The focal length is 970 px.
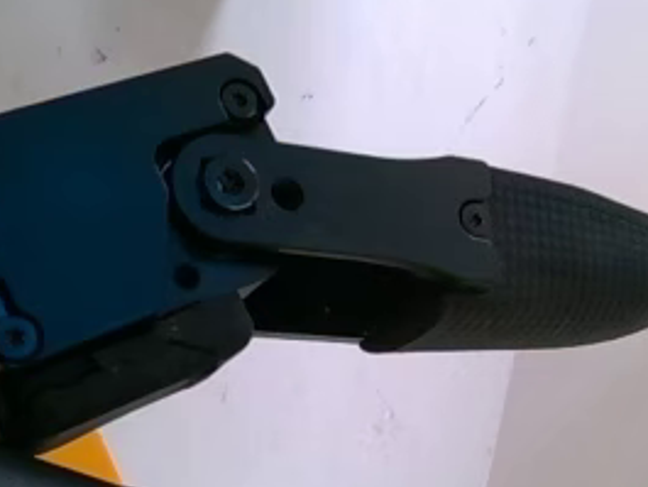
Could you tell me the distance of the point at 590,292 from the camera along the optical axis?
106 millimetres

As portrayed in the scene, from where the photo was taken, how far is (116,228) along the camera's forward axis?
0.086 meters

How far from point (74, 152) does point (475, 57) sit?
473 mm

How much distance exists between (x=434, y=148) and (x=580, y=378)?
1.114 feet

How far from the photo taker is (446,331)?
0.102 m

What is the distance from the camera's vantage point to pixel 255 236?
8.9 cm

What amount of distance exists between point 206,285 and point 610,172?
0.820 m

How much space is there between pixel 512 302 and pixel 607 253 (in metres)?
0.014

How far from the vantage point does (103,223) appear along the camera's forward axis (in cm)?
8.5

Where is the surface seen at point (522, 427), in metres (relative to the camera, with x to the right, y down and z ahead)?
(0.154, 0.143, 0.741)

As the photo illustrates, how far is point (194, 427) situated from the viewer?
31.0cm

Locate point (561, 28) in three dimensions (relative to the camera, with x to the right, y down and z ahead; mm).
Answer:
(163, -147, 685)

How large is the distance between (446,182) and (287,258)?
2.0 cm

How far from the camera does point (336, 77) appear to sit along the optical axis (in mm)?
394

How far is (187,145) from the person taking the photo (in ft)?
0.303

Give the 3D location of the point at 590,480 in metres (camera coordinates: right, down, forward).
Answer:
(0.196, 0.175, 0.698)

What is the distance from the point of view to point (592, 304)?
106 mm
